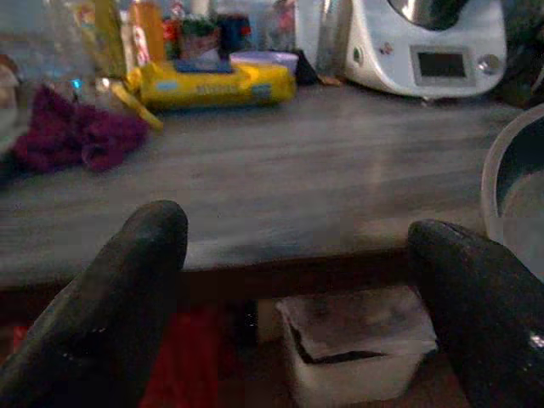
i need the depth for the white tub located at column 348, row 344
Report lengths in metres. 0.692 m
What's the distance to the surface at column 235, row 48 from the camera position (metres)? 0.730 m
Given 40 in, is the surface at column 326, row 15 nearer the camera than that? yes
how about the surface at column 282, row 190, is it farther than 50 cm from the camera no
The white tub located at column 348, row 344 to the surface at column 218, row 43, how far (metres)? 0.657 m
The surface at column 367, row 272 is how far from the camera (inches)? 9.6 in
